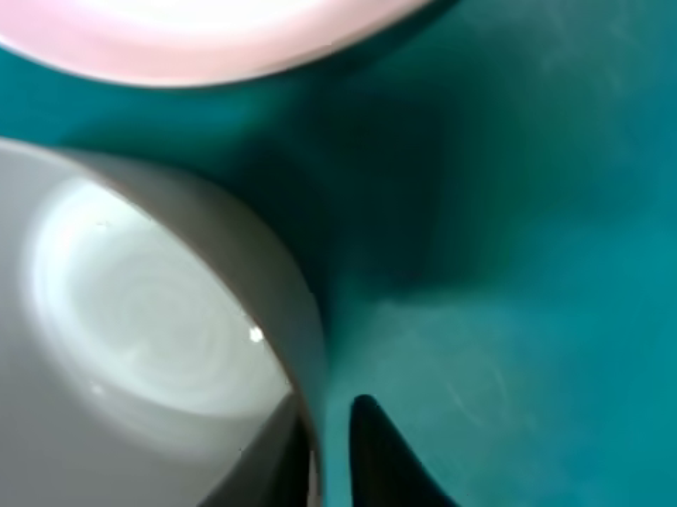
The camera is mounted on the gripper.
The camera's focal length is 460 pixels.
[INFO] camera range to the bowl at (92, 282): 0.13 m
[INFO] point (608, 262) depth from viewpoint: 0.10 m
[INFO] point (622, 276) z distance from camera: 0.10 m
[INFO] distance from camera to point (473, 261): 0.11 m
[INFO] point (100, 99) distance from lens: 0.12 m
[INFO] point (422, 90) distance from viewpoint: 0.10 m
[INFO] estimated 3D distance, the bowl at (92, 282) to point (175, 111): 0.06 m
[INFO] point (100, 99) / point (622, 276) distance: 0.13 m
